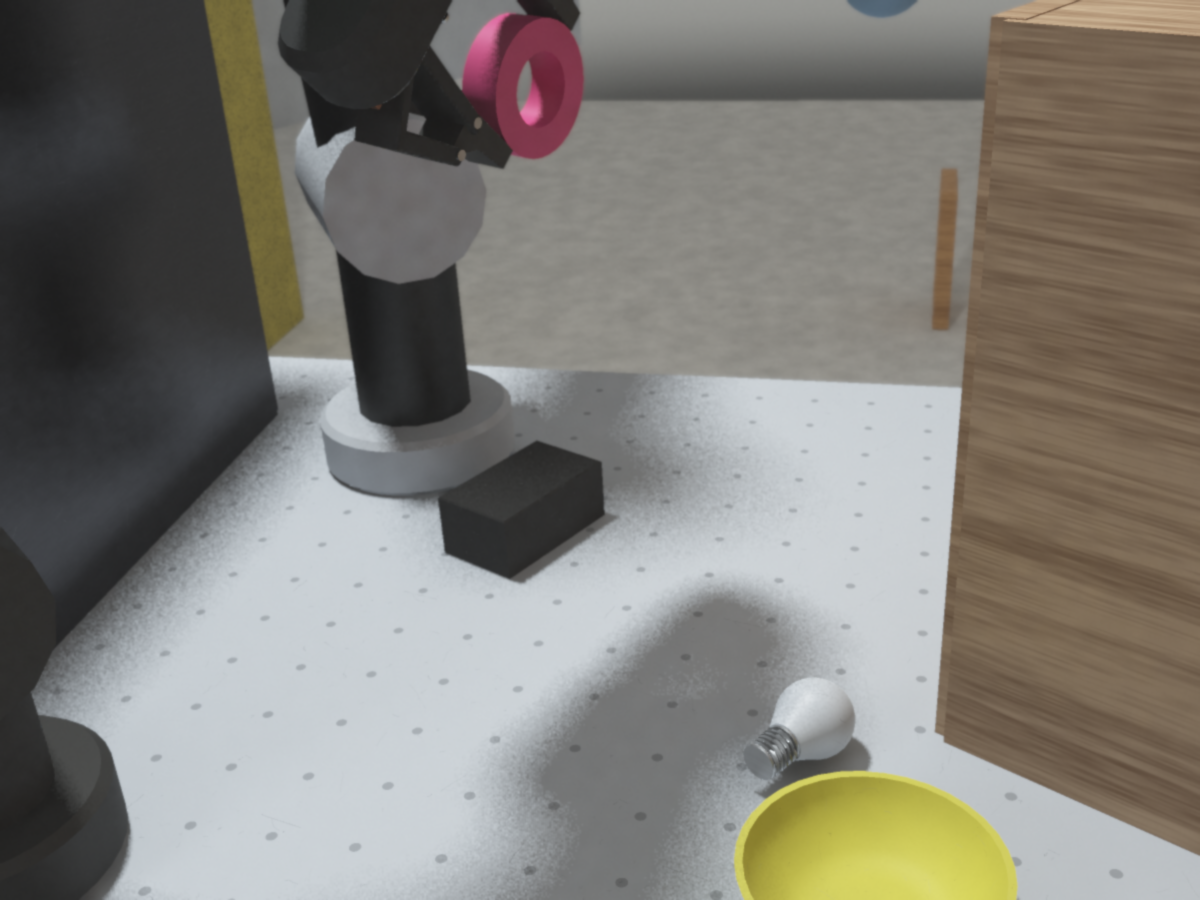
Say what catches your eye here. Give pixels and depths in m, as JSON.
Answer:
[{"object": "bulb", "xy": [802, 727], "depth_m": 0.541}, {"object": "box", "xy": [522, 508], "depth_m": 0.692}]

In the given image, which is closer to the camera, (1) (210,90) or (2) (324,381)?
(1) (210,90)

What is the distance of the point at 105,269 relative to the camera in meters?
0.690

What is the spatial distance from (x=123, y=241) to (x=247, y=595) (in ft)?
0.652

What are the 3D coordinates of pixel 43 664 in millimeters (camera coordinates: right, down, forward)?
(-198, 76, 472)

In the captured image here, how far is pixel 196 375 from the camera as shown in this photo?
0.787m

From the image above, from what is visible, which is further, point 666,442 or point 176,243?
point 666,442

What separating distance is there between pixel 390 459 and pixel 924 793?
384 mm

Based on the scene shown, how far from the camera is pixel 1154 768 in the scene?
1.641ft

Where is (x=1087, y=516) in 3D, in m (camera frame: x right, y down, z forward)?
(0.175, 0.024, 0.479)

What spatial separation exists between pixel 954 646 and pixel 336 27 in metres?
0.338

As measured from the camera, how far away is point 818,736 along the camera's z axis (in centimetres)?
54.1

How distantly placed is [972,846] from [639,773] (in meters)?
0.141

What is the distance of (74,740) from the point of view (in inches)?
21.37

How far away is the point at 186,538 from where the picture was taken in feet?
2.474

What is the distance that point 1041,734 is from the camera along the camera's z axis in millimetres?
530

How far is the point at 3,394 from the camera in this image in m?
0.615

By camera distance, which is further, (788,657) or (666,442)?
(666,442)
